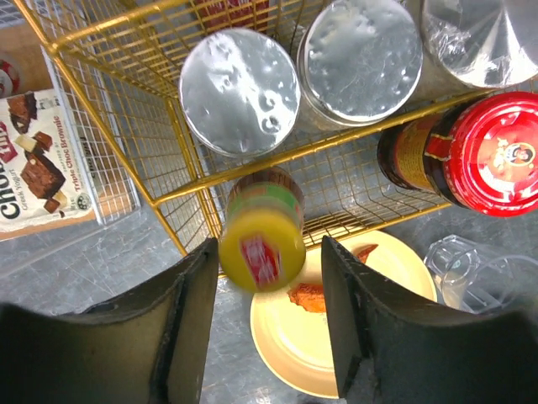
What's the approach distance from the fingertips to the silver-lidded jar at (239, 90)?
About 53mm.

In the left-right direction, how far is the silver-lidded jar at (239, 90) from the fingers?
13mm left.

How far apart sideways are the gripper tips and the yellow plate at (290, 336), and in what direction?
21mm right.

Forward gap along the tool axis between gripper tips and the red-lidded jar at (469, 155)?
About 46mm.

fingertips to the yellow plate, forward component along the approach axis only?
About 44mm.

I'm aiming for the red-lidded jar at (469, 155): left or right from here?
Right.

